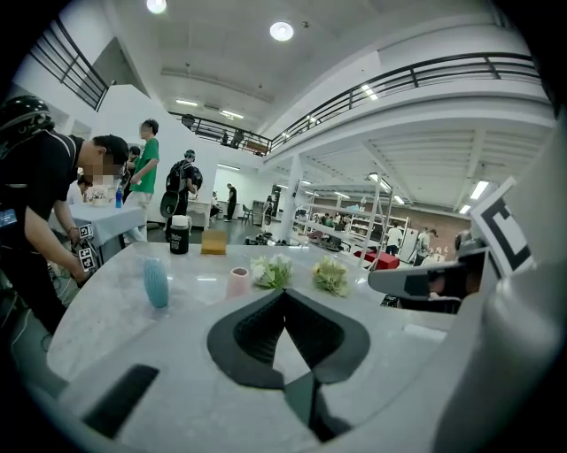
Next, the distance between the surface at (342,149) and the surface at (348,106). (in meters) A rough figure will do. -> I get 0.9 m.
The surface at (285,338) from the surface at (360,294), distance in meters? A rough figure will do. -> Roughly 0.4 m in a straight line.
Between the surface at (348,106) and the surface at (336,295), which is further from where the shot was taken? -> It's the surface at (348,106).
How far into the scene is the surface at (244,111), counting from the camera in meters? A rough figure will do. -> Around 4.2 m.
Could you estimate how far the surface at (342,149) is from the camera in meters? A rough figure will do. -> Approximately 2.7 m.
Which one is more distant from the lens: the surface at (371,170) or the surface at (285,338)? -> That's the surface at (371,170).
